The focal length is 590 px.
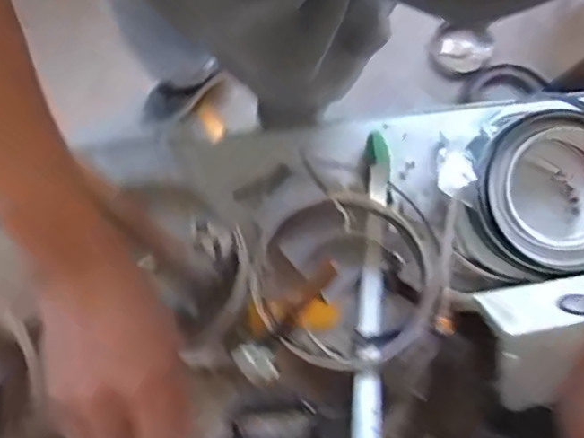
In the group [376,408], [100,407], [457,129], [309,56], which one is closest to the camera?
[100,407]

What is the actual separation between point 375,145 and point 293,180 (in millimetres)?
118

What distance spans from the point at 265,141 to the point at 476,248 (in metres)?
0.319

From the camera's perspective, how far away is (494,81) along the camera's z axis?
1474 mm

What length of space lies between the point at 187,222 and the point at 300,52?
304mm

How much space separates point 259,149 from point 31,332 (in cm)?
38.1

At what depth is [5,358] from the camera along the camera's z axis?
2.409 feet

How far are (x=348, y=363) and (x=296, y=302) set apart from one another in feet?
0.322

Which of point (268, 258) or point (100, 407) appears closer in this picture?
point (100, 407)

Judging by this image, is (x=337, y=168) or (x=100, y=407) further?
(x=337, y=168)

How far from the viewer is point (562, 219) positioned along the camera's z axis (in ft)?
2.701

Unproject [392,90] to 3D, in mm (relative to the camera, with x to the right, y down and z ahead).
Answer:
(256, -329, 1515)

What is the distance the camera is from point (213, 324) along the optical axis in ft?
2.403

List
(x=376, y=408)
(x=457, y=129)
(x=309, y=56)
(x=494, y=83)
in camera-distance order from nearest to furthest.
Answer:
(x=309, y=56) → (x=376, y=408) → (x=457, y=129) → (x=494, y=83)

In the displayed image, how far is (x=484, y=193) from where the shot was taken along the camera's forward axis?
2.588 ft

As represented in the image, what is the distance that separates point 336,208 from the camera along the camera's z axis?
77.3cm

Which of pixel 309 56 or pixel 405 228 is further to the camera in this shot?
pixel 405 228

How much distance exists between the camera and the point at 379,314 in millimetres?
765

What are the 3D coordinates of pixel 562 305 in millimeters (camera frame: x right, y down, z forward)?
(303, 97, 669)

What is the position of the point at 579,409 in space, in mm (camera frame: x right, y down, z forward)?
(193, 128, 403)

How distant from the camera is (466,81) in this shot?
1.488 metres

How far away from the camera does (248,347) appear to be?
2.484 feet

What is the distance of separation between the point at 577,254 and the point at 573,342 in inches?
6.56
